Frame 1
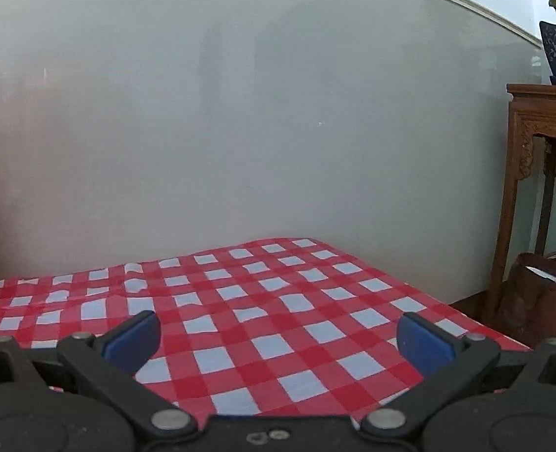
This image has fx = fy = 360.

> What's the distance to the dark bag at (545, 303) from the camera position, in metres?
roughly 0.644 m
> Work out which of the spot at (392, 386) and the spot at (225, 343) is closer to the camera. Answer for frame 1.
the spot at (392, 386)
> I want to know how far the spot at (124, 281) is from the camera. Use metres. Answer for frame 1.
roughly 0.447 m
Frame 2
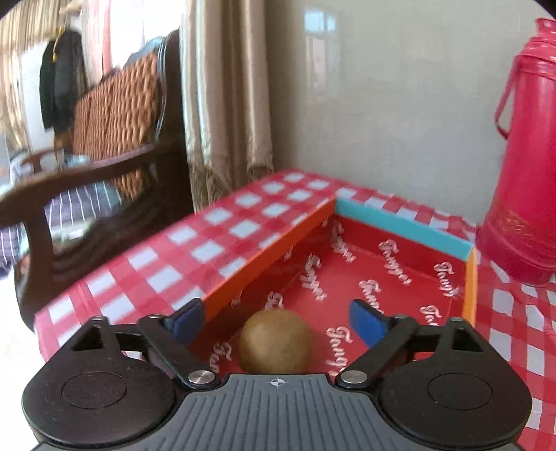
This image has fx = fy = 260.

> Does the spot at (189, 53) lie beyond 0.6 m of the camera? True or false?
false
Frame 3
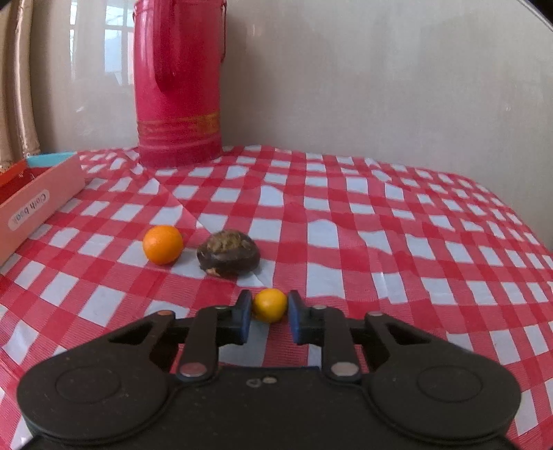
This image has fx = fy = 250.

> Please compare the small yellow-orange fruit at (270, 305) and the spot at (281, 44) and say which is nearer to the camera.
the small yellow-orange fruit at (270, 305)
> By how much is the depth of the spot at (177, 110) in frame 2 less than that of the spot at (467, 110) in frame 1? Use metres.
0.198 m
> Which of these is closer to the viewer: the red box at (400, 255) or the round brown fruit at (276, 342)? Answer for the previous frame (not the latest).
the round brown fruit
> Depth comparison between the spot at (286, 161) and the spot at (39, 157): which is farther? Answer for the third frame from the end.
the spot at (286, 161)
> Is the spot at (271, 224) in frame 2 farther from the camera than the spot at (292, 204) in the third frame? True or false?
true
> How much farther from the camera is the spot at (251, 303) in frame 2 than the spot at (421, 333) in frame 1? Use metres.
0.098 m
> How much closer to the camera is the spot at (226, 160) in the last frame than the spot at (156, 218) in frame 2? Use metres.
0.243 m
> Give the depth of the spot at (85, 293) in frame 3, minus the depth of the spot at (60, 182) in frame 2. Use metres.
-0.212 m
